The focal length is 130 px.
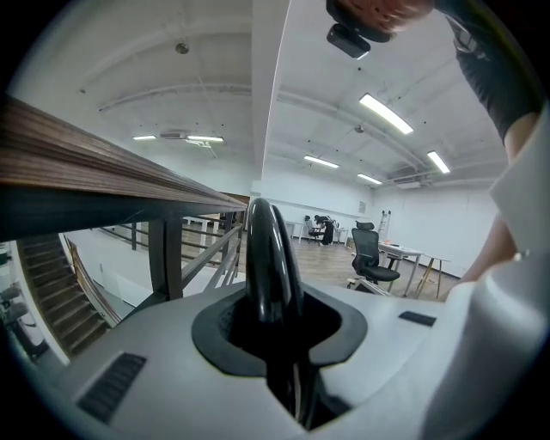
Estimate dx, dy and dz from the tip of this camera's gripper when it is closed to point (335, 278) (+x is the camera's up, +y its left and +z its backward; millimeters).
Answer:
(-1065, -1104, -2015)

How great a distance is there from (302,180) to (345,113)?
3180 mm

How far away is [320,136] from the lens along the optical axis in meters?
3.422

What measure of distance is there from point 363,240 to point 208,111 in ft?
15.390

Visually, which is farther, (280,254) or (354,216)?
(354,216)

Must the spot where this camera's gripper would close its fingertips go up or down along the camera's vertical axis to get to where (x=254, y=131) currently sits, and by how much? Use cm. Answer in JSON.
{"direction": "up", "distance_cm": 137.4}

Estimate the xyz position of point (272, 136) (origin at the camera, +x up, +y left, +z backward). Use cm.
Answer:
(265.2, 6.4, -385.3)

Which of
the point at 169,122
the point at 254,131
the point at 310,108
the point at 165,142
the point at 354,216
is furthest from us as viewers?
the point at 354,216

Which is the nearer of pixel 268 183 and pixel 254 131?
pixel 254 131

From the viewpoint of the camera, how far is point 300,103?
2.256m

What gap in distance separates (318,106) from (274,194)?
3480 mm

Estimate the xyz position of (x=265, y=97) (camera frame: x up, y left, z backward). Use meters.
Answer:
(1.269, 0.103, -1.087)

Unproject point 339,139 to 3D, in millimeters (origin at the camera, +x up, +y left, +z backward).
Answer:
(2347, -1940, -3358)

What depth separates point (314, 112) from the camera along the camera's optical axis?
2360 millimetres

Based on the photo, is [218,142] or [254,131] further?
[218,142]

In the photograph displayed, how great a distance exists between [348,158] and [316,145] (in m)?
1.384

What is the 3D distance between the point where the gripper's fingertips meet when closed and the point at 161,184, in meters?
0.195

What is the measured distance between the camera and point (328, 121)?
274.9 centimetres

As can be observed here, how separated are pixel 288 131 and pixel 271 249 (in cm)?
433.1

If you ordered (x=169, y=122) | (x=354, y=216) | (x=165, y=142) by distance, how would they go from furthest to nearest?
(x=354, y=216), (x=165, y=142), (x=169, y=122)

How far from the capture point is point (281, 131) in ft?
11.679

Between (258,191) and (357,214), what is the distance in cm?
480.8

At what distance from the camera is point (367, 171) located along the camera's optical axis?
15.323 ft

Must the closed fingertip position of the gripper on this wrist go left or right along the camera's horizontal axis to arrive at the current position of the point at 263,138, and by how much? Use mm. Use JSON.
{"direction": "left", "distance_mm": 198}

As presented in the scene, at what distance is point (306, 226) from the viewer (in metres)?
5.534

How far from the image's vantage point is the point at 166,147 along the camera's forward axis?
172.73 inches

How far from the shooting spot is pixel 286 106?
2518 millimetres
